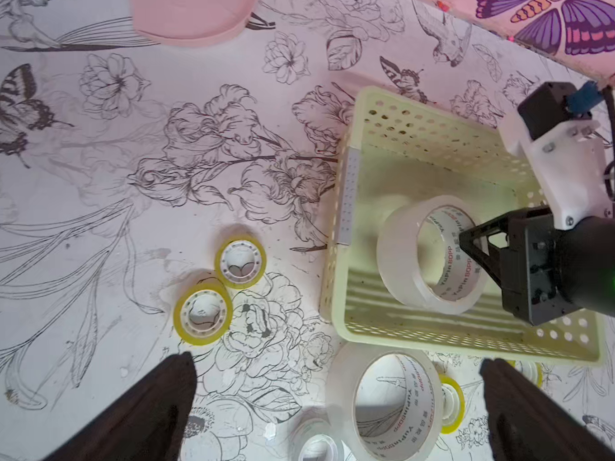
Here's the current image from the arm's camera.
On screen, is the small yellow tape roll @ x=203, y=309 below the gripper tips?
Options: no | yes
no
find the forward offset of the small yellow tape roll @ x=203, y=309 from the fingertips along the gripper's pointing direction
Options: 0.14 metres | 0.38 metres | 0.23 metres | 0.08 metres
0.14 metres
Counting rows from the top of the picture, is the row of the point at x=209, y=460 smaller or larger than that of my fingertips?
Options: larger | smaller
larger
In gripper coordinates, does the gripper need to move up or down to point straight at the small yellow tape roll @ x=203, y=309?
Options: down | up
down
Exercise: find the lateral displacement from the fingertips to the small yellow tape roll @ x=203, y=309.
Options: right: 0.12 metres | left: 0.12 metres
left: 0.12 metres
